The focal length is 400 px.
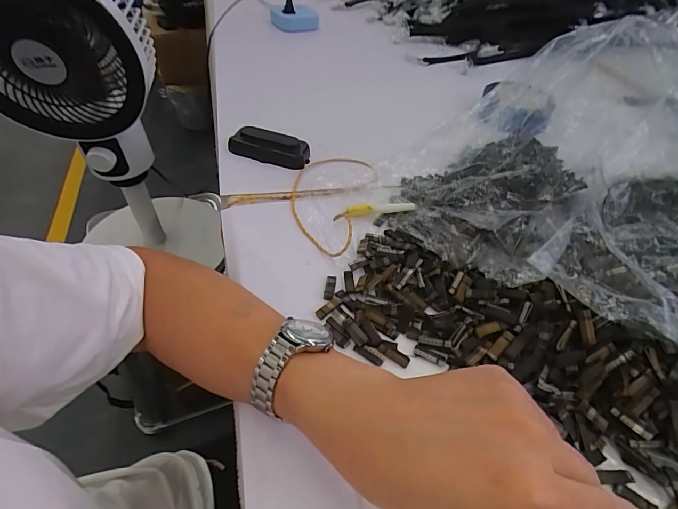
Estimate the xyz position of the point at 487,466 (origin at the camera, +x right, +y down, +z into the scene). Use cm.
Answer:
(6.7, 9.5, 17.9)

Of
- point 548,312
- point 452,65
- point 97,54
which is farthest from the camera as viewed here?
point 452,65

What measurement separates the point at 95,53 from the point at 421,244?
0.437 metres

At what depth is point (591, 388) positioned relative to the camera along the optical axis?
1.029 feet

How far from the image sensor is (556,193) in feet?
1.479

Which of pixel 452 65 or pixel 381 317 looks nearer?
pixel 381 317

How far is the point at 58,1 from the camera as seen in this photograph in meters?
0.413

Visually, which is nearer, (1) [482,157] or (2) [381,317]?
(2) [381,317]

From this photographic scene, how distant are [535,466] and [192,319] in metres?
0.250

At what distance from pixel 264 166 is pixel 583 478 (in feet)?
1.587

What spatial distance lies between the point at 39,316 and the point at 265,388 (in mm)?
146

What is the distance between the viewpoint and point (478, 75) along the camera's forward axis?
2.703 ft

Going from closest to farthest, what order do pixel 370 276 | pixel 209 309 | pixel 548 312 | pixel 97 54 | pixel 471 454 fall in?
pixel 471 454 → pixel 209 309 → pixel 548 312 → pixel 370 276 → pixel 97 54

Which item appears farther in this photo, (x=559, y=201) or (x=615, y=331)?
(x=559, y=201)

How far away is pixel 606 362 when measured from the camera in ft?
1.064

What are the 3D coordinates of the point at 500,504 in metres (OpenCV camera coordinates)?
(0.069, 0.107, 0.170)

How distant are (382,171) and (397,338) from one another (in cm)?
25.0

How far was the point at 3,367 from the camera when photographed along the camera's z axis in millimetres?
232

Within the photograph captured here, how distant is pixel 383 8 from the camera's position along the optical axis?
1.008 metres

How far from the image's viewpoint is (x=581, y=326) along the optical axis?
328 millimetres

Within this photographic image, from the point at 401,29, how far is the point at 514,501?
1.007 meters

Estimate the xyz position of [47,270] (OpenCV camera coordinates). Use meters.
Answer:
(-0.186, 0.010, 0.254)

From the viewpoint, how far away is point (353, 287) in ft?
1.297
